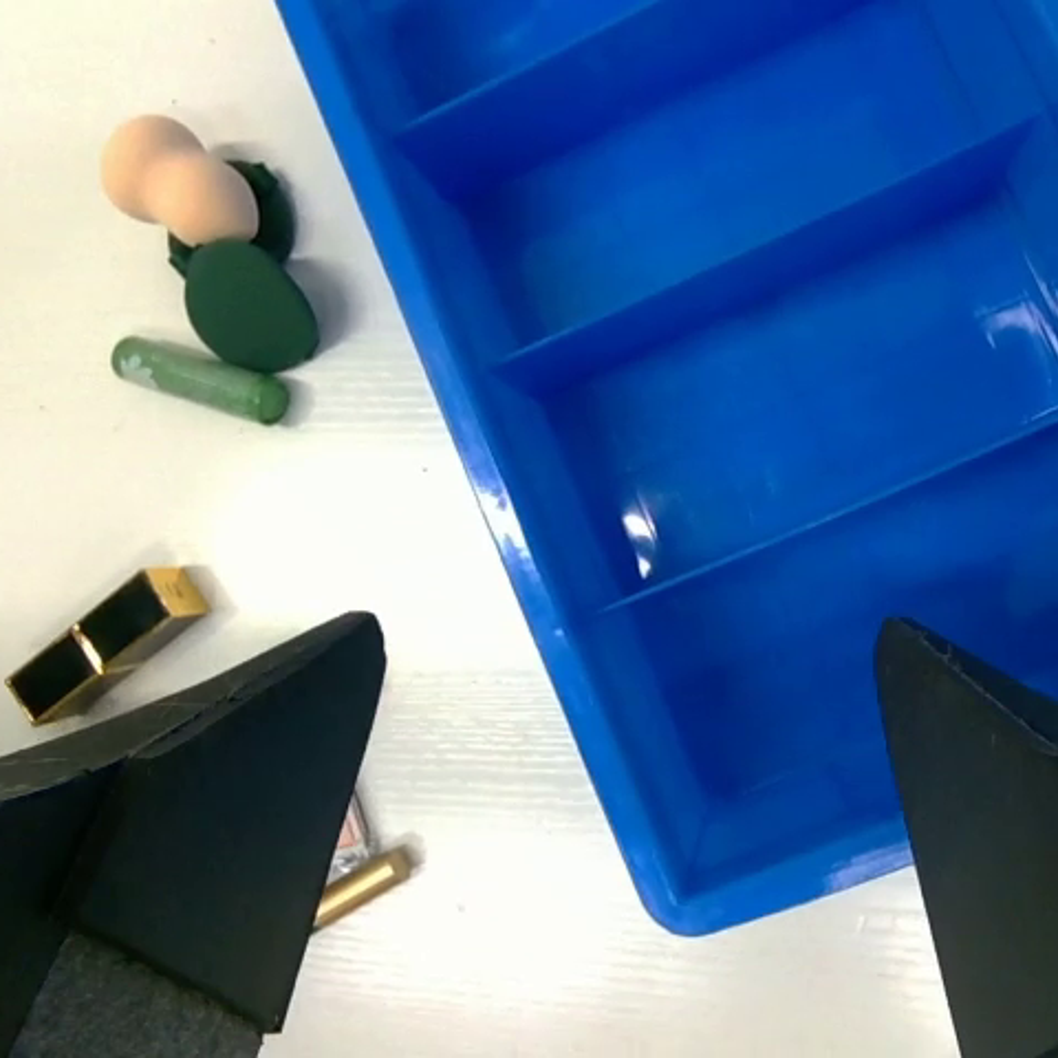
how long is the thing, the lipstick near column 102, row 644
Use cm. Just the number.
8.2
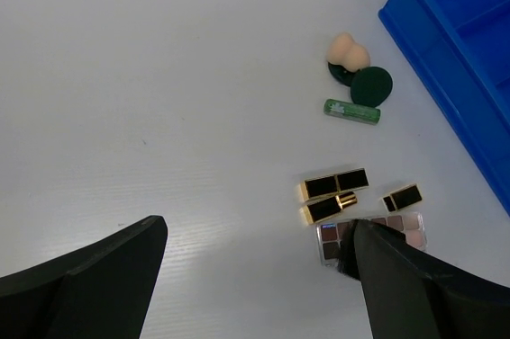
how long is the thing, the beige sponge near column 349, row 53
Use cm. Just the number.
5.3
